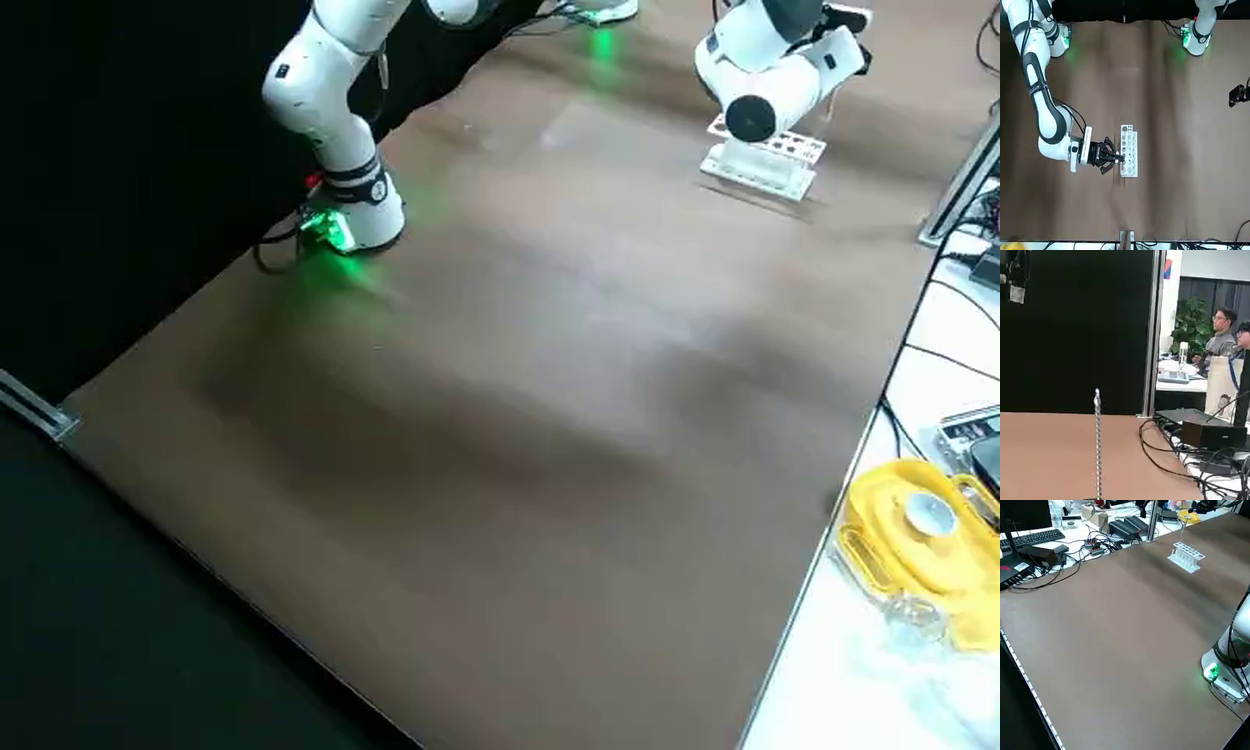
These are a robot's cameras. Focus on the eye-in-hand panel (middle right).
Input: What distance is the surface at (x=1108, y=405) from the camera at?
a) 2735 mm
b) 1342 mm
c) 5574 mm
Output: b) 1342 mm
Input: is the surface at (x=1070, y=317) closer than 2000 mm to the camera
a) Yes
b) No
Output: a) Yes
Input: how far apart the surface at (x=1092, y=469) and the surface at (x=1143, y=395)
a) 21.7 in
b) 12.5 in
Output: a) 21.7 in
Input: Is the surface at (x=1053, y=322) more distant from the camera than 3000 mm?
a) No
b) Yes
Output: a) No
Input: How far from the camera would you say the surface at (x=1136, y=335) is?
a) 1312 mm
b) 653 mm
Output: a) 1312 mm
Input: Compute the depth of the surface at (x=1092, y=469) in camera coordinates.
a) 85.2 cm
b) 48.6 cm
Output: a) 85.2 cm
